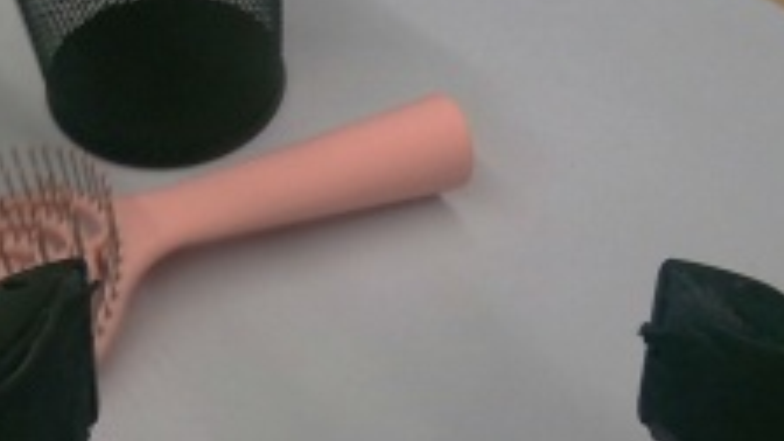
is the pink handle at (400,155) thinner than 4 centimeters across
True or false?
true
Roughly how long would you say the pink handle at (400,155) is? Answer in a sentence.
The real-world length of the pink handle at (400,155) comes to approximately 0.094 meters.
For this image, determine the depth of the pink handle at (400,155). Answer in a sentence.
Looking through the camera, the pink handle at (400,155) is about 0.220 meters away.
